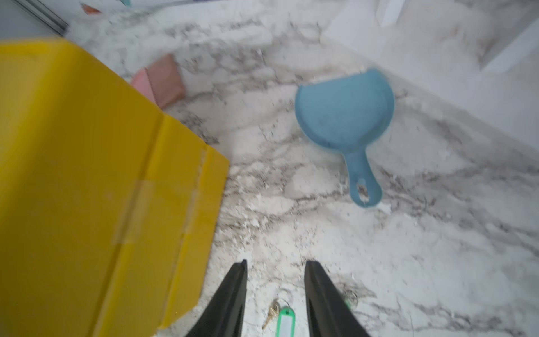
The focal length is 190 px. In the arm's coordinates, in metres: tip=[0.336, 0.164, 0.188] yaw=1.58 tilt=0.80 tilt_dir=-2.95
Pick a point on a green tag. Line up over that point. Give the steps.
Green tag: pixel (287, 317)
Where the gripper would land: (295, 249)
Error right in the picture ≈ -0.014 m
Error up in the picture ≈ -0.077 m
Picture right, in the arm's axes = (cos(yaw), sin(yaw)) = (cos(1.58), sin(1.58)) = (-0.009, 1.000)
Picture up, in the arm's axes = (-sin(yaw), cos(yaw)) = (-1.000, -0.009)
Move = error right × picture right + error up × picture up = -0.014 × (-0.009, 1.000) + (-0.077) × (-1.000, -0.009) = (0.077, -0.013) m
Goal = tip + move = (0.336, 0.164) + (0.077, -0.013) = (0.413, 0.151) m
Length of the move = √(0.077² + (-0.013)²) = 0.078 m
Already lined up (within 0.02 m)? 0.078 ≥ 0.02, so no
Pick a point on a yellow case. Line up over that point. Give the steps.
Yellow case: pixel (109, 184)
Where the gripper would land: (295, 249)
Error right in the picture ≈ -0.121 m
Error up in the picture ≈ 0.049 m
Picture right, in the arm's axes = (cos(yaw), sin(yaw)) = (cos(1.58), sin(1.58)) = (-0.009, 1.000)
Picture up, in the arm's axes = (-sin(yaw), cos(yaw)) = (-1.000, -0.009)
Move = error right × picture right + error up × picture up = -0.121 × (-0.009, 1.000) + 0.049 × (-1.000, -0.009) = (-0.048, -0.121) m
Goal = tip + move = (0.336, 0.164) + (-0.048, -0.121) = (0.288, 0.043) m
Length of the move = √((-0.048)² + (-0.121)²) = 0.130 m
Already lined up (within 0.02 m)? 0.130 ≥ 0.02, so no
